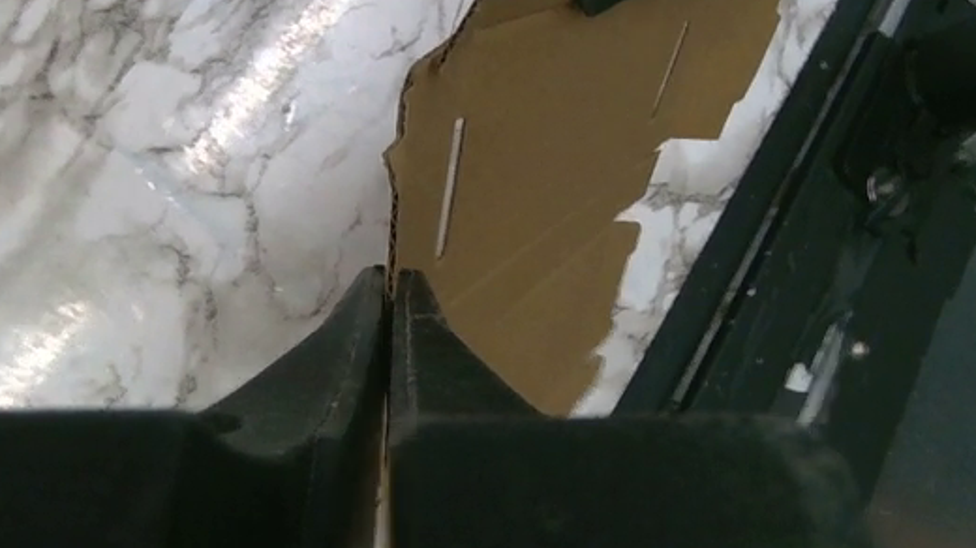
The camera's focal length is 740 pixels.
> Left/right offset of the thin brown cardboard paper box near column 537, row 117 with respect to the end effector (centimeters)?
right: 3.7
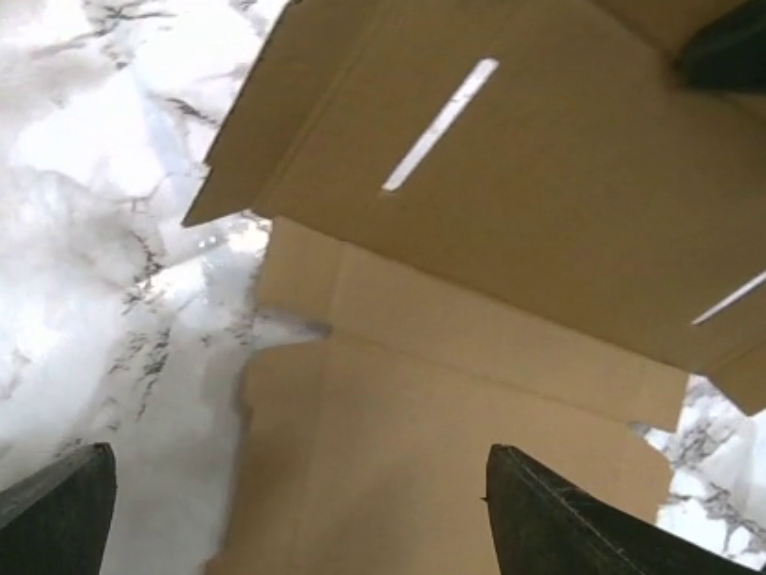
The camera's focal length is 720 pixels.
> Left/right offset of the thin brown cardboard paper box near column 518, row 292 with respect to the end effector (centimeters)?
right: 6.4
